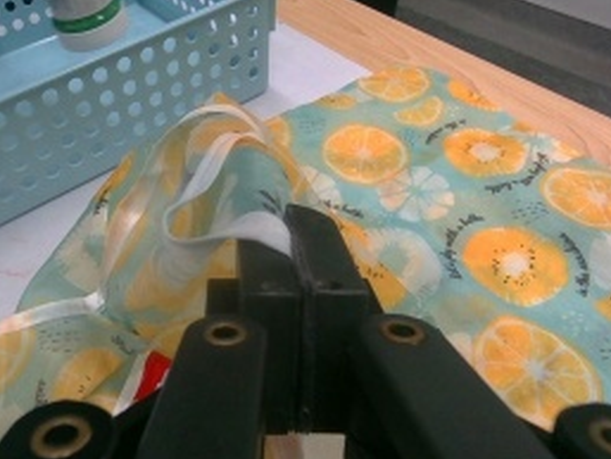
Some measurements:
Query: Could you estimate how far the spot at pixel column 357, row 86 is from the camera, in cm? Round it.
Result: 36 cm
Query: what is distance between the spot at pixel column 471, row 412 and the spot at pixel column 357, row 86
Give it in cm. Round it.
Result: 32 cm
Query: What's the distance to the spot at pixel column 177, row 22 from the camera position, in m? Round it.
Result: 0.28 m
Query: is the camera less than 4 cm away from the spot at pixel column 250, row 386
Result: no
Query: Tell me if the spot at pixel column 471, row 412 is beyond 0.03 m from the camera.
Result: yes
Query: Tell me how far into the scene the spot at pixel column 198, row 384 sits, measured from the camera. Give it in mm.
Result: 63 mm
